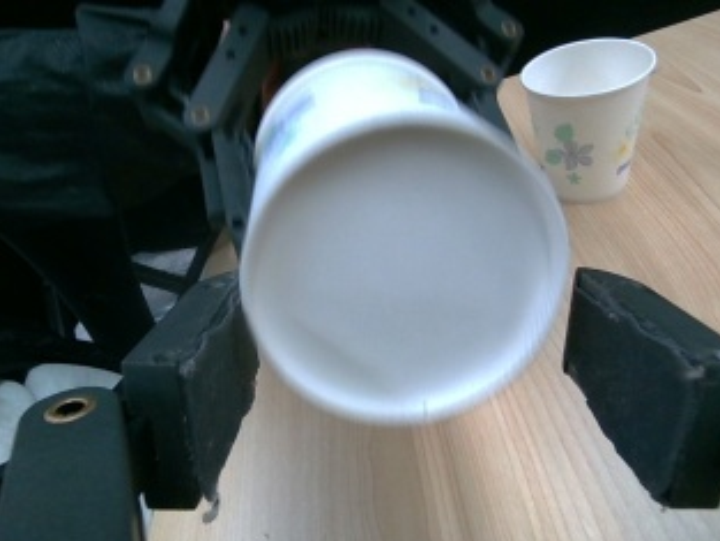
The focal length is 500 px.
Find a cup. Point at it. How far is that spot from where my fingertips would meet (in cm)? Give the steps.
Where the fingertips would meet: at (411, 305), depth ≈ 11.2 cm
Cup: at (585, 79), depth ≈ 32.3 cm
Ahead = object depth − fingertip depth = 32.3 − 11.2 = 21.1 cm
Right of the fingertips ≈ 13.0 cm
Down from the fingertips ≈ -13.4 cm
Straight-line distance = √(ahead² + right² + down²) = √(21.1² + 13.0² + (-13.4)²) = 28.2 cm
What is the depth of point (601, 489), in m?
0.199
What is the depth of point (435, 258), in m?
0.084
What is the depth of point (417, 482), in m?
0.223
